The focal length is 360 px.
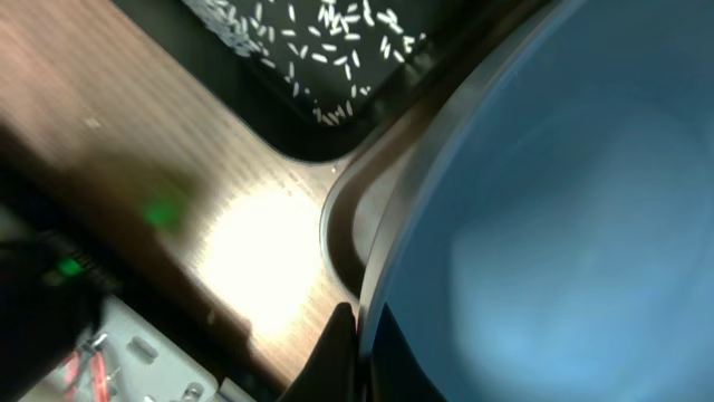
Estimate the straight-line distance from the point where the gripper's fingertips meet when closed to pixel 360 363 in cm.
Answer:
2.8

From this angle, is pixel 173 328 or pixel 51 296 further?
pixel 173 328

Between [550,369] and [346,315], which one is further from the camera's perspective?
[550,369]

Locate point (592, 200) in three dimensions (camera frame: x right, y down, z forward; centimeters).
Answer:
(7.1, 0.0, 10.7)

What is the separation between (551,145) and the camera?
0.098m

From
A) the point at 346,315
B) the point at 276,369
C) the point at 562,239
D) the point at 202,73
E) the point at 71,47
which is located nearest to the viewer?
the point at 346,315

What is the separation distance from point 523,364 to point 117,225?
0.203m

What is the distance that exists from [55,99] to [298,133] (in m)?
0.127

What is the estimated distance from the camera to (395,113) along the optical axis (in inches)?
6.31

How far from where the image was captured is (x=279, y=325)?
0.673 ft

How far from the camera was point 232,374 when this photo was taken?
0.209m

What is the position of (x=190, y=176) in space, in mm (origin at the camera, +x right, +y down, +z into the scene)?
(-83, -11, 183)

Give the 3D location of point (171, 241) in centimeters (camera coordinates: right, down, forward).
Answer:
(-9.8, 2.3, 19.4)

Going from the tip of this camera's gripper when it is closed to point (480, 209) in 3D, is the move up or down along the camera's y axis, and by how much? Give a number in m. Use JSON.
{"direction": "up", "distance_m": 0.032}

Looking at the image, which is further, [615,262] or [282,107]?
[282,107]

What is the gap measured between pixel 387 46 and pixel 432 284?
0.106 meters

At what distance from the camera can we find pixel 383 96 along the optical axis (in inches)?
6.40

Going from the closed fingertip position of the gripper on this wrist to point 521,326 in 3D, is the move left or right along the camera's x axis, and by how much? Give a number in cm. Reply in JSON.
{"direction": "right", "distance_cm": 5.5}

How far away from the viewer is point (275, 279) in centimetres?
19.7

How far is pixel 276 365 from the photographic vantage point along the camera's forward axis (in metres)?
0.214

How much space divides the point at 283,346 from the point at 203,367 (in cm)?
4.4

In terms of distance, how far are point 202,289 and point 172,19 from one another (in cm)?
13.7

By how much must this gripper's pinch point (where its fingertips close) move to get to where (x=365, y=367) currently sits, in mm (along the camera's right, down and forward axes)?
(2, -4, -28)

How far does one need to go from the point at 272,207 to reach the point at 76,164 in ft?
0.344

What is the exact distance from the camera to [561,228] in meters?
0.109

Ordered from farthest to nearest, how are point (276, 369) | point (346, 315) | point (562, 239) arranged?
point (276, 369)
point (562, 239)
point (346, 315)

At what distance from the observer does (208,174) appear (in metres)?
0.182
